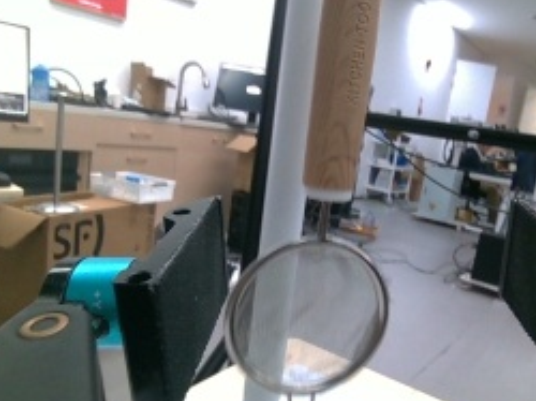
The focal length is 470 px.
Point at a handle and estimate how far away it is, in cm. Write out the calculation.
Position in the image: (350, 5)
Opposite edges: (316, 73), (369, 79)
Apparent size = √((369 − 316)² + (79 − 73)²) = 53 px
Physical size ≈ 1.9 cm
Distance from the camera = focal length × physical size / apparent size = 470 × 1.9 / 53 = 16.8 cm
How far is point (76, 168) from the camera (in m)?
2.44
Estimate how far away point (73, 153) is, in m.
2.42
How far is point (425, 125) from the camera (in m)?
1.09
